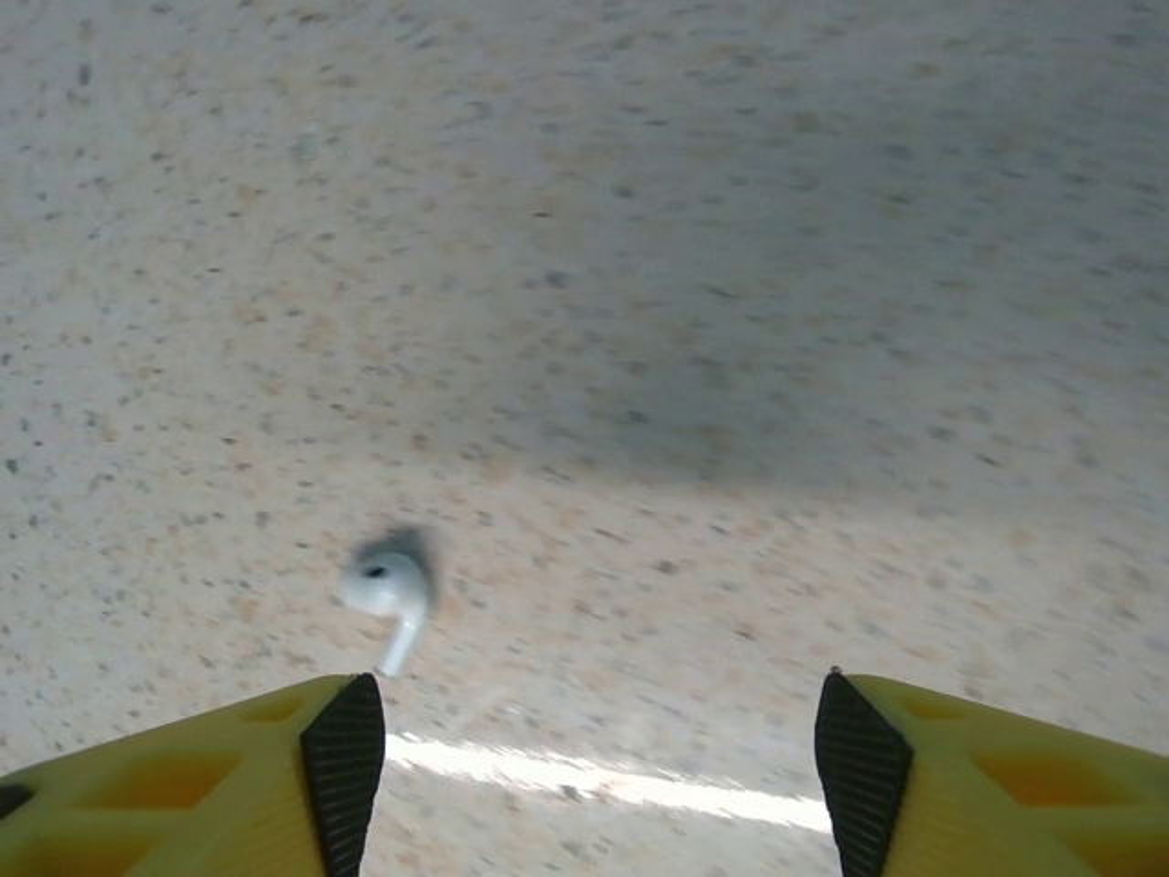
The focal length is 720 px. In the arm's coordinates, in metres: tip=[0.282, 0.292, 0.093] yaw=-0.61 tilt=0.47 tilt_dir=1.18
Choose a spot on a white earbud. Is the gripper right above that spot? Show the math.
White earbud: at (388, 592)
Spot straight below the gripper: (634, 590)
Gap right in the image ≈ -0.057 m
Gap up in the image ≈ 0.002 m
Image right, in the arm's axes = (cos(yaw), sin(yaw)) = (cos(-0.61), sin(-0.61)) = (0.820, -0.573)
Image up, in the arm's axes = (-sin(yaw), cos(yaw)) = (0.573, 0.820)
Move = gap right * image right + gap up * image up = -0.057 * (0.820, -0.573) + 0.002 * (0.573, 0.820) = (-0.046, 0.034) m
Target = tip + move = (0.282, 0.292) + (-0.046, 0.034) = (0.236, 0.326) m
Distance to move = sqrt((-0.046)^2 + 0.034^2) = 0.057 m
Lined up (within 0.02 m)? 0.057 >= 0.02, so no
